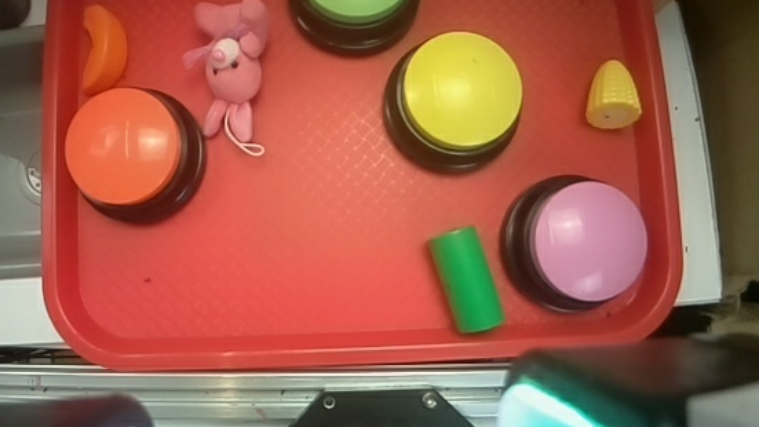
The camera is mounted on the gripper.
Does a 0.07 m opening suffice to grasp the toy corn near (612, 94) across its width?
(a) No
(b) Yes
b
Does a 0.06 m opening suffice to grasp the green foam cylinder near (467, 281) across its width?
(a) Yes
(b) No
a
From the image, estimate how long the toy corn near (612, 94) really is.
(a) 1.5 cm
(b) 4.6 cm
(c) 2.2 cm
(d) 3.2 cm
b
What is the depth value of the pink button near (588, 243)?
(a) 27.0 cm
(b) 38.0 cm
a
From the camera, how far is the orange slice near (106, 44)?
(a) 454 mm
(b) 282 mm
b
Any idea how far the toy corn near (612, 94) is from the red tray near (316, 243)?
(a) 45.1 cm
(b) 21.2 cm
b
